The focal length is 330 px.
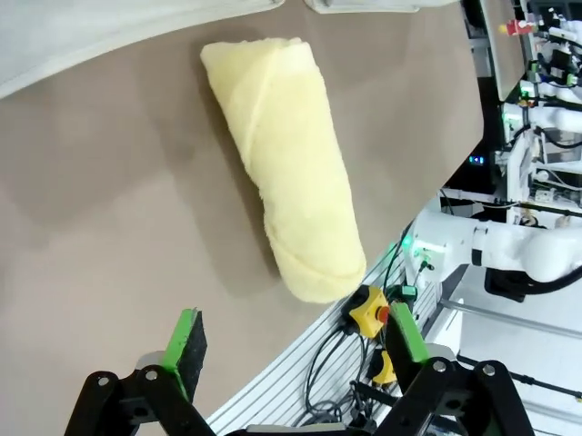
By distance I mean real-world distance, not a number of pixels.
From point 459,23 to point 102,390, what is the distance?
84.8 cm

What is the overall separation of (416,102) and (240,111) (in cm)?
35.1

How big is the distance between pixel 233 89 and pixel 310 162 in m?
0.074

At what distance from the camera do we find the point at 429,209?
0.807 meters

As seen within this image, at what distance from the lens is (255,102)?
206mm

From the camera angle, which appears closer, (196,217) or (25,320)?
(25,320)

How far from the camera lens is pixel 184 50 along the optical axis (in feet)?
0.726

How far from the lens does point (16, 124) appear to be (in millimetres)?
150

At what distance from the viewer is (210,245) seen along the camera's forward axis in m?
0.262

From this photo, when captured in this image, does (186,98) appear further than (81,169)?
Yes

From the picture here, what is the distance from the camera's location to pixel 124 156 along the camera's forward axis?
206mm

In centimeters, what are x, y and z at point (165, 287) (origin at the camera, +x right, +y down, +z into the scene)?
(-9.6, 5.0, 23.8)

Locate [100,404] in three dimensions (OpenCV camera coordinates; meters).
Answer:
(-0.056, 0.054, 0.075)

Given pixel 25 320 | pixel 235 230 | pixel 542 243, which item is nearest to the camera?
pixel 25 320

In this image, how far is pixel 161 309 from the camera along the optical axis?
0.238 metres

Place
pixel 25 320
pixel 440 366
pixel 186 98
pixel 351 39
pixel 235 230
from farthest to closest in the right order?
1. pixel 351 39
2. pixel 235 230
3. pixel 186 98
4. pixel 25 320
5. pixel 440 366

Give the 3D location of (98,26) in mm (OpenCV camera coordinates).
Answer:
(-97, -99, 126)

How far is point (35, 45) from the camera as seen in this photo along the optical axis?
0.107 m

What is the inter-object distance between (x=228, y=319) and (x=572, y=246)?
0.635 metres

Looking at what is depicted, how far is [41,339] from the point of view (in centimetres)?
17.4

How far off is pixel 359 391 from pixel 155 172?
2.017 ft

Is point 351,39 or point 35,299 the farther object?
point 351,39

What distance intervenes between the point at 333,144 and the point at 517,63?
225.2cm
